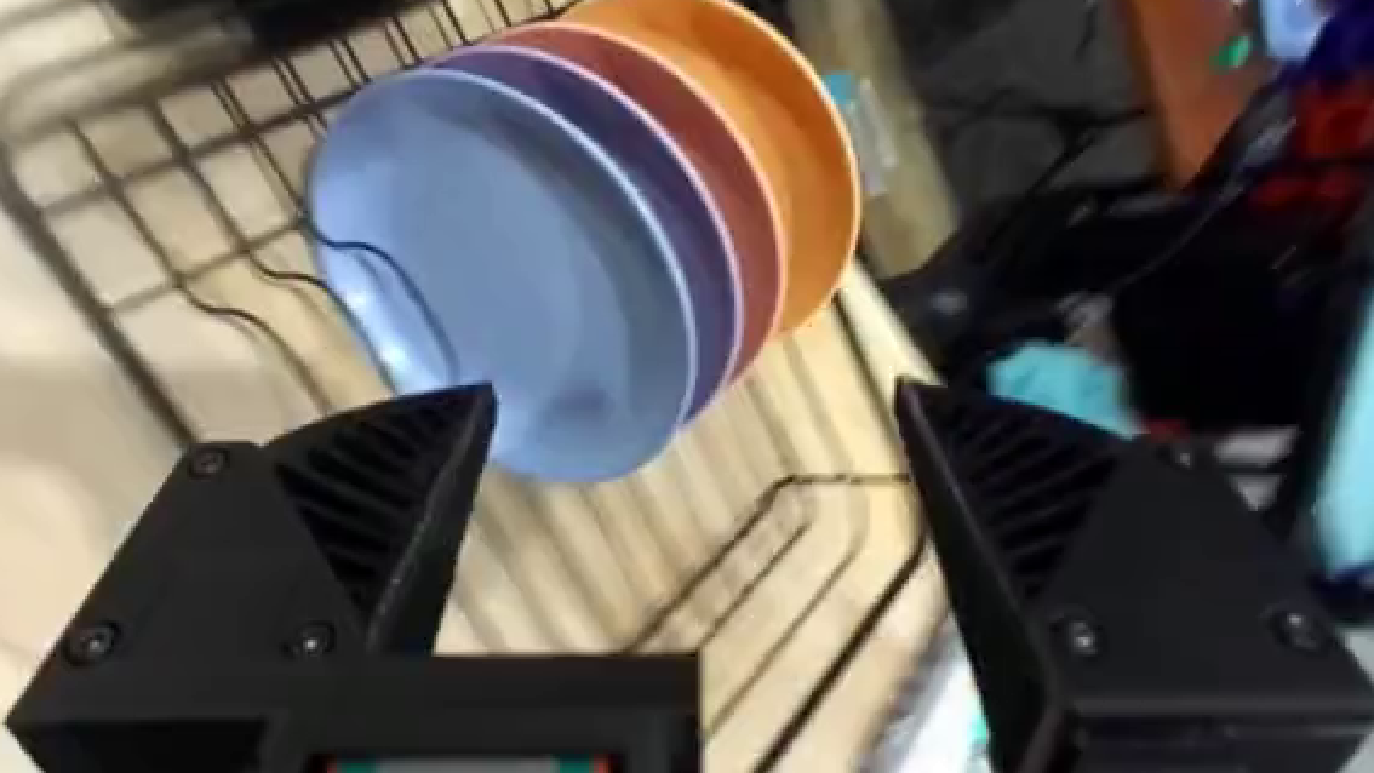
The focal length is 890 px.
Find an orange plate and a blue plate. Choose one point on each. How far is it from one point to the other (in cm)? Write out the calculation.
Orange plate: pixel (716, 42), depth ≈ 37.1 cm
Blue plate: pixel (539, 308), depth ≈ 36.2 cm
Difference across the image ≈ 13.3 cm
Depth difference = 37.1 - 36.2 = 0.9 cm
Distance = sqrt(difference across the image^2 + depth difference^2) = sqrt(13.3^2 + 0.9^2) = 13.3 cm
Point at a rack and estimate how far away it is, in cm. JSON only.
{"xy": [134, 134], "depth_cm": 34.4}
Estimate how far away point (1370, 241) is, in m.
1.91
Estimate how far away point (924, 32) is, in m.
2.42
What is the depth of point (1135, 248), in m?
2.34
